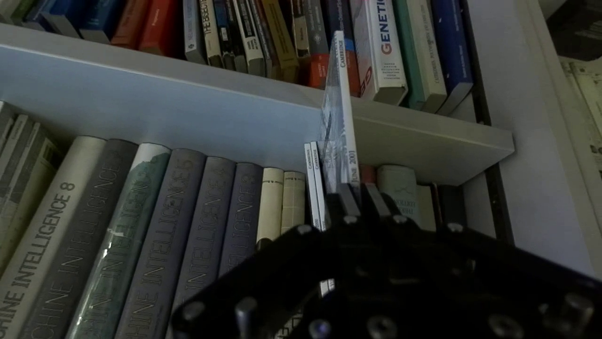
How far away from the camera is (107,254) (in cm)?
33.1

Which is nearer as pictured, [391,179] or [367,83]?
[391,179]

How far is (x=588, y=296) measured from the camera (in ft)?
0.285

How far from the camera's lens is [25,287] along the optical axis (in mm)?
313

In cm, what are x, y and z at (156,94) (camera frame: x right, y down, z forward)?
(-13.0, -6.9, 30.0)

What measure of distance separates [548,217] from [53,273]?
46.2cm

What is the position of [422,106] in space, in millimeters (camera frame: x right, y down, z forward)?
(165, -81, 420)

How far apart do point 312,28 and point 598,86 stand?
52.7 centimetres

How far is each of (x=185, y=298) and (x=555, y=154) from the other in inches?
14.53

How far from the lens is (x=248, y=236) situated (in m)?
0.366

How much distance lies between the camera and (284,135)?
337mm

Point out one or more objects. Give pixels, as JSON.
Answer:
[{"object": "thin Cambridge journal", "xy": [343, 112]}]

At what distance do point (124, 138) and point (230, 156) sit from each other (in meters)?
0.126

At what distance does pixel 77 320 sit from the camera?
0.304 meters

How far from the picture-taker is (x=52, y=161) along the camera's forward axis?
396 mm

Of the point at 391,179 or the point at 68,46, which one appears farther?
the point at 391,179

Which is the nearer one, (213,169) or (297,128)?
(297,128)

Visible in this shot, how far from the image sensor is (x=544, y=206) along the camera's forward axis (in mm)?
279
